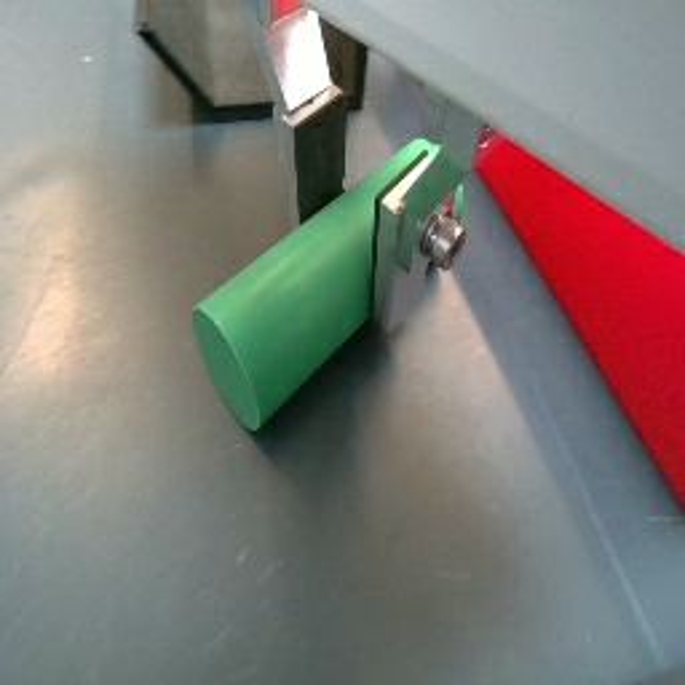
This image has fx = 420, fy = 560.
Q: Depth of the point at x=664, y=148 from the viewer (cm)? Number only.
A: 5.4
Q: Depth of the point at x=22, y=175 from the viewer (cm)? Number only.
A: 17.9
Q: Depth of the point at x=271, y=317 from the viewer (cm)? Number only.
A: 12.9
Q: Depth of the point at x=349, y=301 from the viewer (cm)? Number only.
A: 14.5
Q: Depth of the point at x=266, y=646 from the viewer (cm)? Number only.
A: 10.4
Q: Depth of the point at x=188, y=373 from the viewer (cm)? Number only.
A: 13.9
